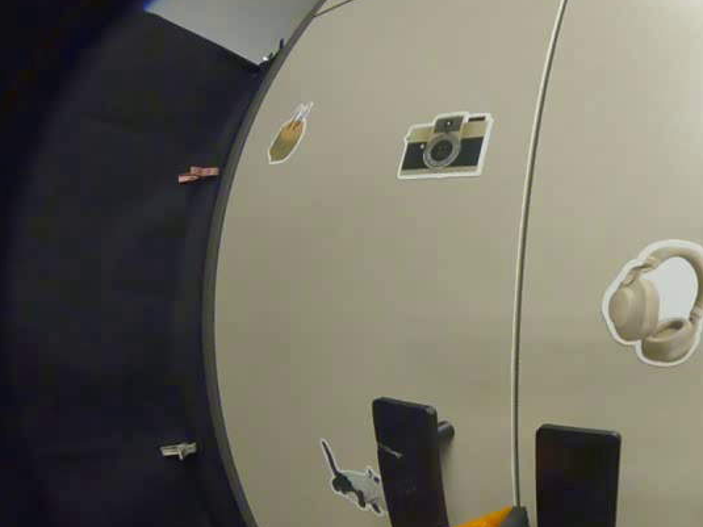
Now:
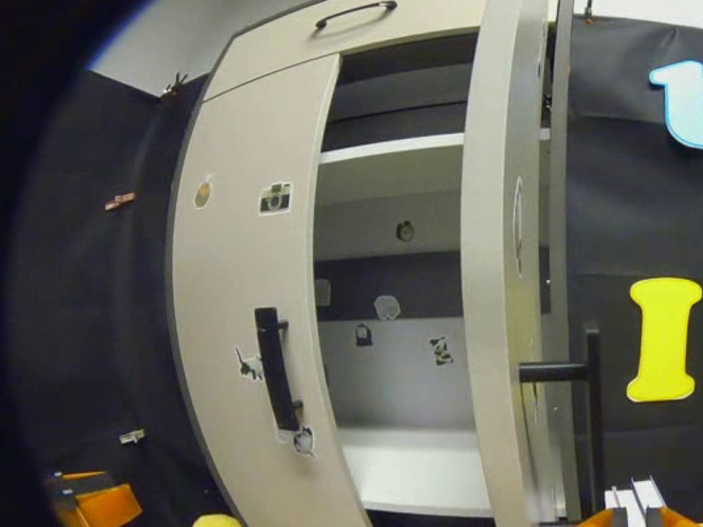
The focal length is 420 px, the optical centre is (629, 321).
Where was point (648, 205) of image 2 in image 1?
out of view
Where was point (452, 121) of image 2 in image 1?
hidden
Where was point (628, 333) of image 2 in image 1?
out of view
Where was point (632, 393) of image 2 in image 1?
out of view
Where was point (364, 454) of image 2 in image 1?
hidden
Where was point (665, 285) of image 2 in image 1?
out of view
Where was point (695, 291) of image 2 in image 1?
out of view
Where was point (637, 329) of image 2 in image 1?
out of view
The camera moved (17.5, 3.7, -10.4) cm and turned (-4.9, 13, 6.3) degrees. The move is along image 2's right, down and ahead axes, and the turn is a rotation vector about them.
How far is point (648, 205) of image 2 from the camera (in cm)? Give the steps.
Same point in image 1: out of view, so can't triangulate
Estimated depth: about 73.3 cm
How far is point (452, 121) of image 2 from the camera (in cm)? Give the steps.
Same point in image 1: hidden, so can't triangulate
Estimated depth: about 53.6 cm
